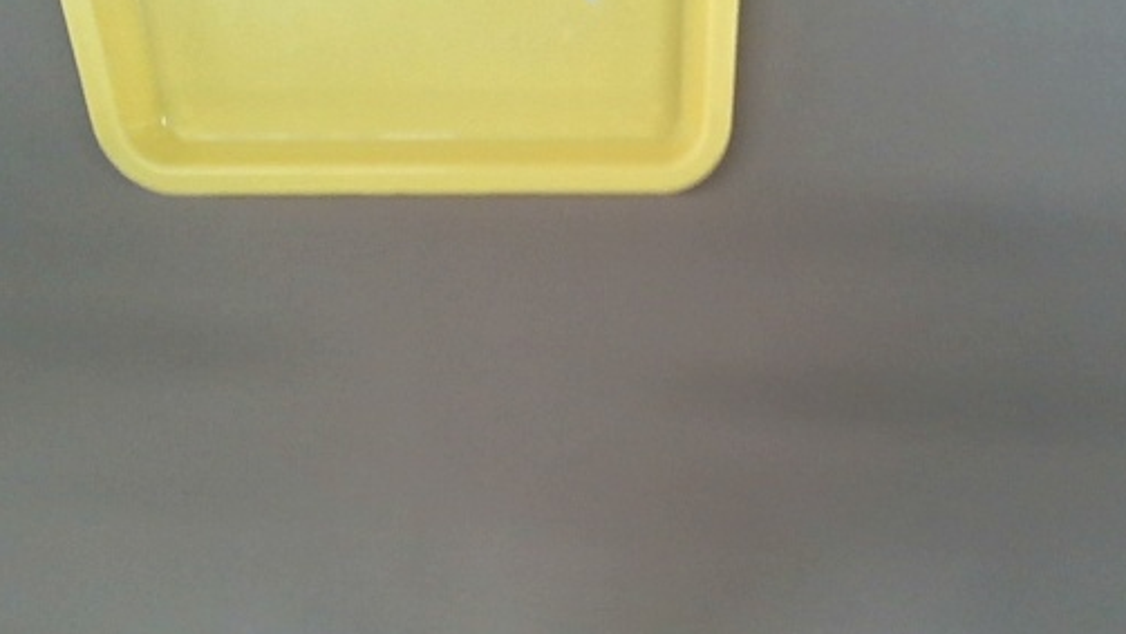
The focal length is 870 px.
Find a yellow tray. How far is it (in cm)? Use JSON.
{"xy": [392, 14], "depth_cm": 45.1}
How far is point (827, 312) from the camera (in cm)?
52.2
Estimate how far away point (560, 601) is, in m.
0.61
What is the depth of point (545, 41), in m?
0.46
